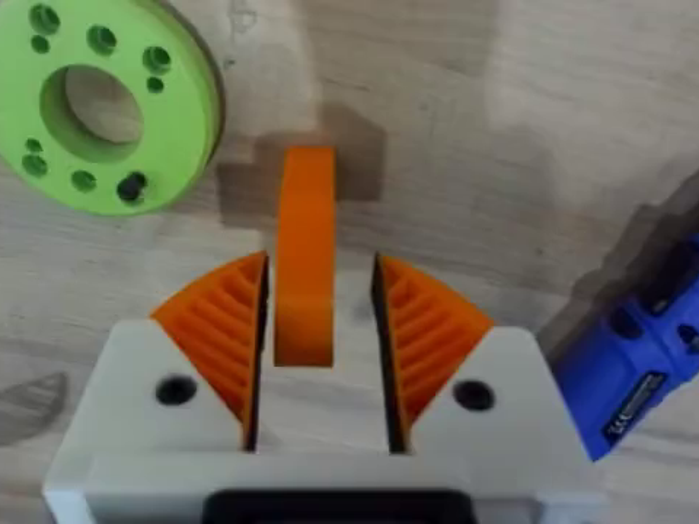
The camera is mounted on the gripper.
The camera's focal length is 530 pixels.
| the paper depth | paper not found |
